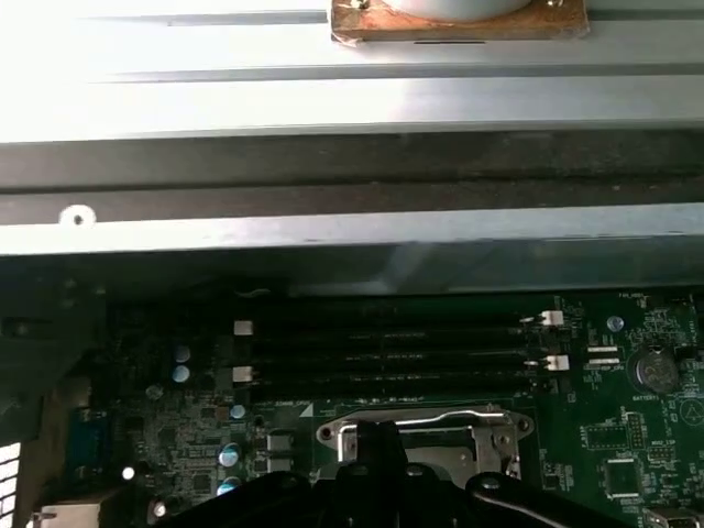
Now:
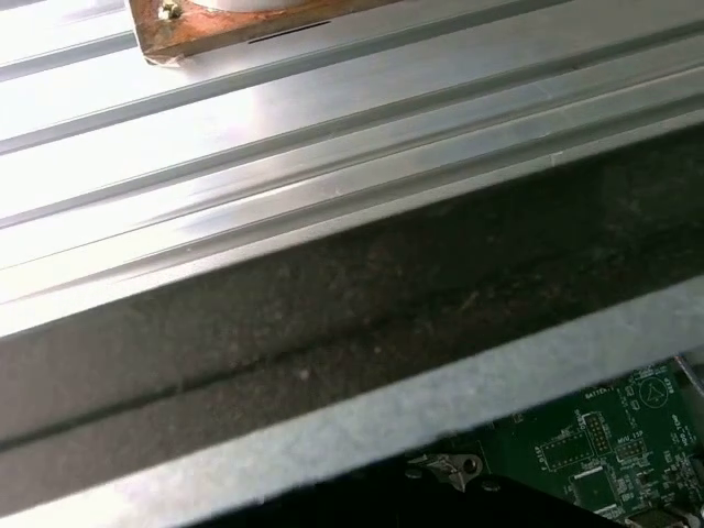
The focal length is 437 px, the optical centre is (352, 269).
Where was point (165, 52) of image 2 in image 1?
[349, 33]
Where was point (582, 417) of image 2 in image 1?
[626, 414]
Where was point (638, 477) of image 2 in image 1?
[662, 478]
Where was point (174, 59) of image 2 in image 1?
[353, 41]
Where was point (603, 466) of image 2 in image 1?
[634, 459]
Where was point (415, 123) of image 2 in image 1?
hidden
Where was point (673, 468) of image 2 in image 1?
[695, 479]
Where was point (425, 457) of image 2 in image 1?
[488, 406]
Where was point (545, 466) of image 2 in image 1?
[584, 444]
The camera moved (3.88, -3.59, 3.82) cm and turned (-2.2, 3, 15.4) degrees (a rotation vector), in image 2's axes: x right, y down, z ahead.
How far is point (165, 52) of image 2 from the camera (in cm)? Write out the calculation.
Match in image 1: (349, 33)
Lens distortion: small
Without the rotation = (349, 33) rotated by (2.2, -3, -15.4) degrees = (259, 22)
Shift in x = 259 - 165 = 94 px
Pixels from centre = 259 - 352 = -93 px
Depth = (focal length * move right - pixels from centre * move ahead) / shift = (437 * 3.88 - (-93) * 3.82) / 94 = (1695.56 - (-355.26)) / 94 = 2050.82 / 94 = 21.8 cm
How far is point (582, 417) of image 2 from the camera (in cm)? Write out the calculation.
Match in image 1: (626, 414)
Lens distortion: small
Without the rotation = (626, 414) rotated by (2.2, -3, -15.4) degrees = (618, 320)
Shift in y = 320 - 417 = -97 px
Pixels from centre = 320 - 269 = 51 px
Depth = (focal length * move down - pixels from centre * move ahead) / shift = (437 * (-3.59) - 51 * 3.82) / (-97) = (-1568.83 - 194.82) / (-97) = -1763.65 / (-97) = 18.2 cm
